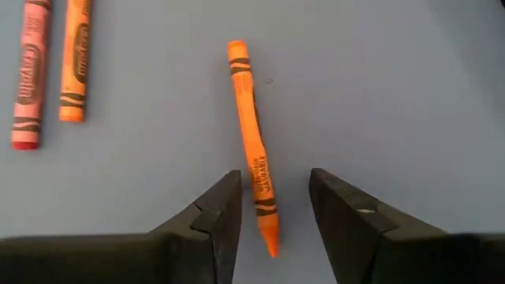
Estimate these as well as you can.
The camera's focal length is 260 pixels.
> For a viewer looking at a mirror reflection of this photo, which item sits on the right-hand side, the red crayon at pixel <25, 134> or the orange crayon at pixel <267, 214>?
the red crayon
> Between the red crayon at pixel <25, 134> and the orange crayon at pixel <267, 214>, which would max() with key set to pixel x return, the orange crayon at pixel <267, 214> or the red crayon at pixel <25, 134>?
the orange crayon
